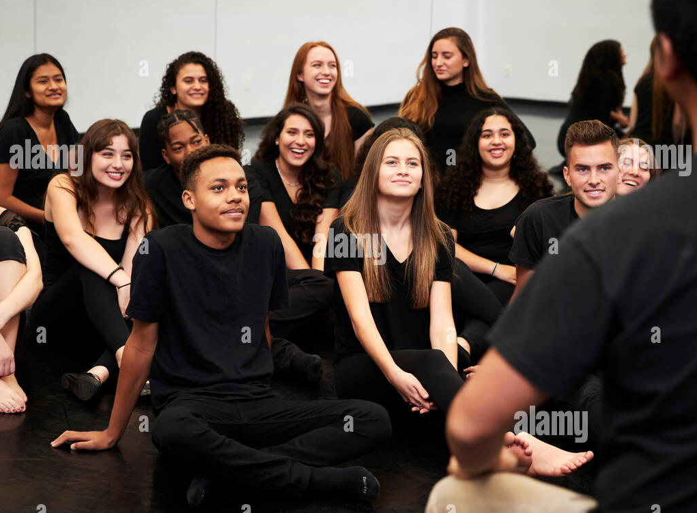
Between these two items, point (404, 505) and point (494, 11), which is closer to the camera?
point (404, 505)

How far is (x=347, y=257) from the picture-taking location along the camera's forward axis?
9.75ft

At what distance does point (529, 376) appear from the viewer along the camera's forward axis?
107 cm

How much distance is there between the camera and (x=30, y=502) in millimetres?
2403

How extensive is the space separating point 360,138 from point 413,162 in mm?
1962

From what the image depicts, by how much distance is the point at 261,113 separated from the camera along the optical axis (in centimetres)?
1000

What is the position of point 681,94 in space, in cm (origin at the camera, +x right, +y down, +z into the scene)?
(39, -19, 110)

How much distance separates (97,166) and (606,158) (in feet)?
5.99

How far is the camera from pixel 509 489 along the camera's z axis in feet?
4.30

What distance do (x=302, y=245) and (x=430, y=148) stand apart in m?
0.86

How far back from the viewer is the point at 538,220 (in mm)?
3103

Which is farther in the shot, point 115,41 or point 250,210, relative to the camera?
point 115,41

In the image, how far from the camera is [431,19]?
478 inches

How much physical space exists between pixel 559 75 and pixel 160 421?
36.6 feet

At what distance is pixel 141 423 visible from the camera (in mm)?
2995

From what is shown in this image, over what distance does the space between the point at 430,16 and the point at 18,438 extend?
401 inches

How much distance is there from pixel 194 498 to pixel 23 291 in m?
1.13

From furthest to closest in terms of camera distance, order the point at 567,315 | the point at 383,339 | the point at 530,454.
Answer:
1. the point at 383,339
2. the point at 530,454
3. the point at 567,315

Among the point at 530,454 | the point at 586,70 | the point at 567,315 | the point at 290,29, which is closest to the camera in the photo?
the point at 567,315

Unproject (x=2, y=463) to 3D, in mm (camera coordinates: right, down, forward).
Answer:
(-977, 584, 2644)

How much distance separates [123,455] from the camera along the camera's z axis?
2.74 m

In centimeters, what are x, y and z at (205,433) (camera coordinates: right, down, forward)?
(-36, 45, 237)

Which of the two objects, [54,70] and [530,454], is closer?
[530,454]
